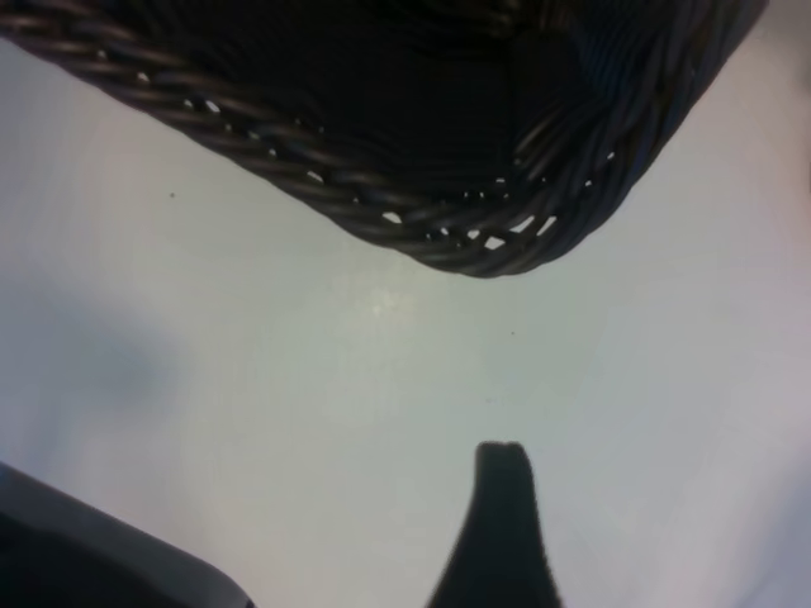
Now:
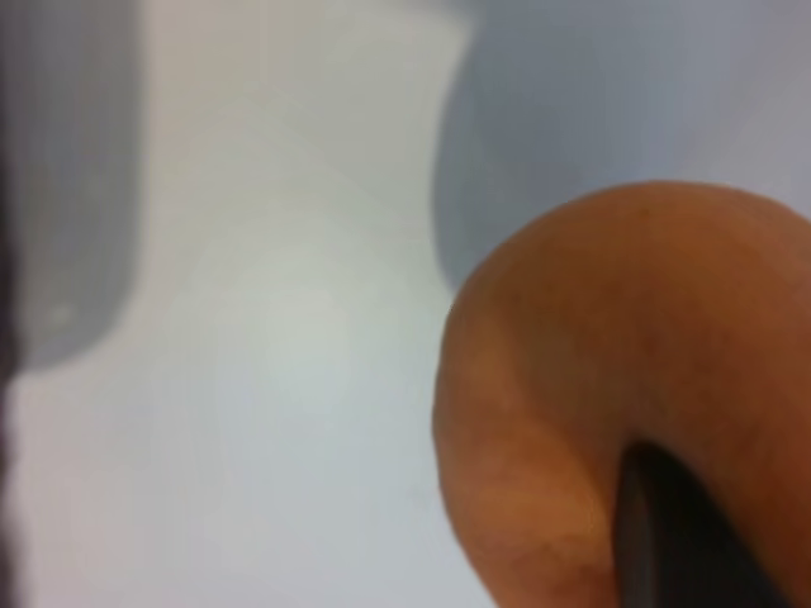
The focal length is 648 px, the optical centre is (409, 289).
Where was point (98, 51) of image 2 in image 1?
out of view
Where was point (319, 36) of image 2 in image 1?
out of view
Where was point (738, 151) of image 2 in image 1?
out of view
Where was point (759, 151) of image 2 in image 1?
out of view
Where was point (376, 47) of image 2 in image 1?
out of view
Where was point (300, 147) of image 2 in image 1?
out of view
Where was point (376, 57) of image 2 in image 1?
out of view
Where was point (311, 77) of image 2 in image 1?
out of view
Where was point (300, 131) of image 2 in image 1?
out of view
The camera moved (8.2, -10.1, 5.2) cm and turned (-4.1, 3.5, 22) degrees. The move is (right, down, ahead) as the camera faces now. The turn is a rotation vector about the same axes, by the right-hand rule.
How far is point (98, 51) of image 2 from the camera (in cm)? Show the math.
Same point in image 1: out of view, so can't triangulate
Depth by eye ~ 10.6 cm
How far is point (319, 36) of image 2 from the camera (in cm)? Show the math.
Same point in image 1: out of view, so can't triangulate
Depth by eye ~ 10.6 cm
